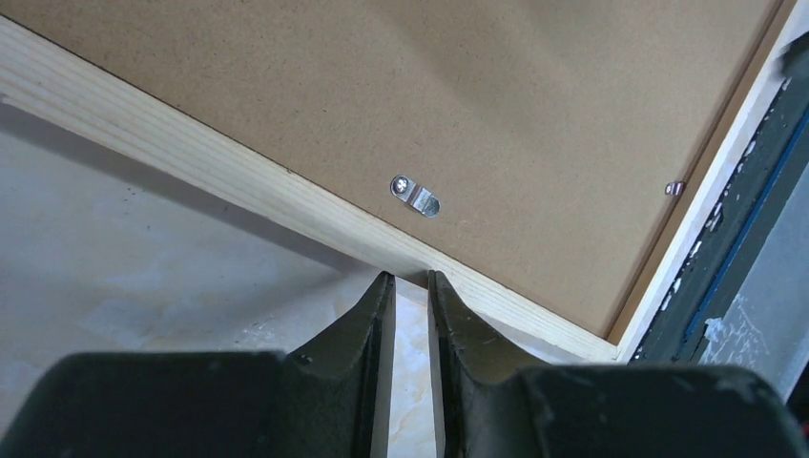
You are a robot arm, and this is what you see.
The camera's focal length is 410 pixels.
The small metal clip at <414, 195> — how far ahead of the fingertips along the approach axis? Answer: 3.0 cm
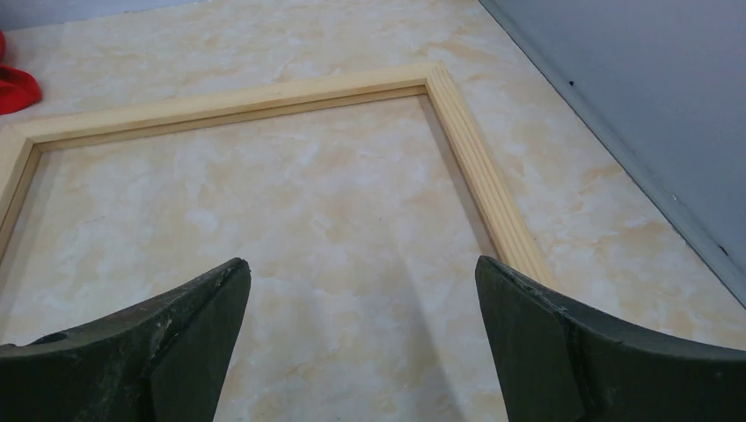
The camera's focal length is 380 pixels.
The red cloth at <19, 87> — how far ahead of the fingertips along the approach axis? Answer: 20.5 cm
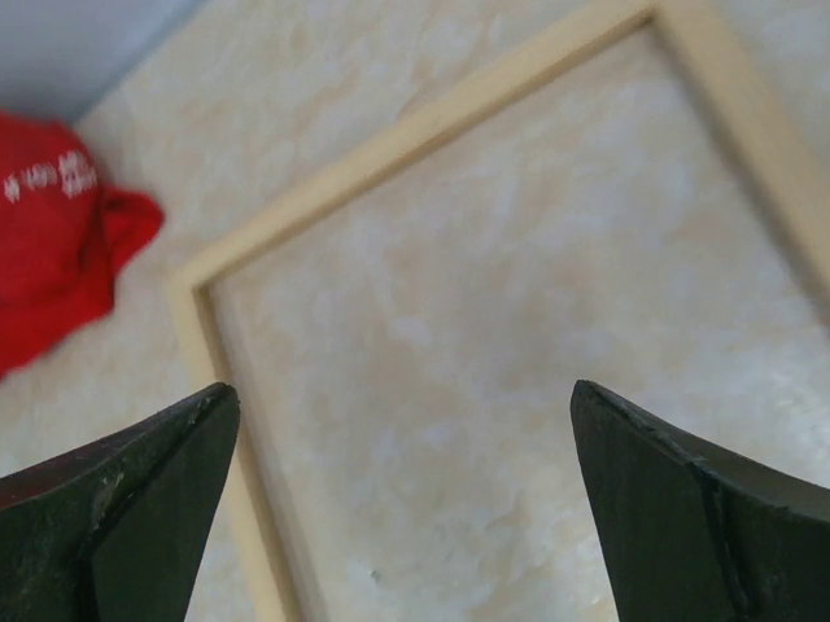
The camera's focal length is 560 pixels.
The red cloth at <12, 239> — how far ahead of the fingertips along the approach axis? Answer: 18.9 cm
